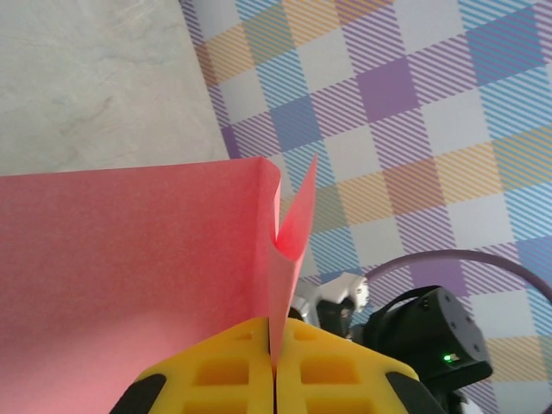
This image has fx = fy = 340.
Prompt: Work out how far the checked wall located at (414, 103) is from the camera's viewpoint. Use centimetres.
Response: 58.6

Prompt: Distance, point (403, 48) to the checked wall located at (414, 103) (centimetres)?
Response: 9.5

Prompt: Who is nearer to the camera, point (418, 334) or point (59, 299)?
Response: point (59, 299)

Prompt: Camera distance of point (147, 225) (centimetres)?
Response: 14.9

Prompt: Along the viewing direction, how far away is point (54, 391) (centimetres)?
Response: 13.6

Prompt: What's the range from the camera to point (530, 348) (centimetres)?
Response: 61.8

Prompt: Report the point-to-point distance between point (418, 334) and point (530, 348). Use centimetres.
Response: 55.2

